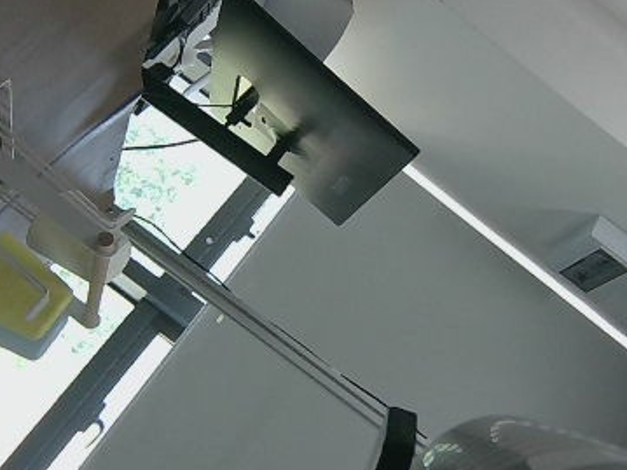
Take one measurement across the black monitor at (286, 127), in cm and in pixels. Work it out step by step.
Real size ≈ 31.1 cm
Opposite edges: (212, 60), (366, 199)
Size in the image = √((366 - 212)² + (199 - 60)²) = 207 px
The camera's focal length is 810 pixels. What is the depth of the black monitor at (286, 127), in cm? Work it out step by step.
Distance from the camera = focal length · real size / size in the image = 810 · 31.1 / 207 = 121.7 cm
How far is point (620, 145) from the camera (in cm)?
238.9
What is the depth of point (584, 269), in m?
2.769
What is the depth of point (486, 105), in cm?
256.3
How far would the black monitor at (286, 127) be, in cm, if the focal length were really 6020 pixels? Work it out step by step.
Distance from the camera = focal length · real size / size in the image = 6020 · 31.1 / 207 = 904.5 cm
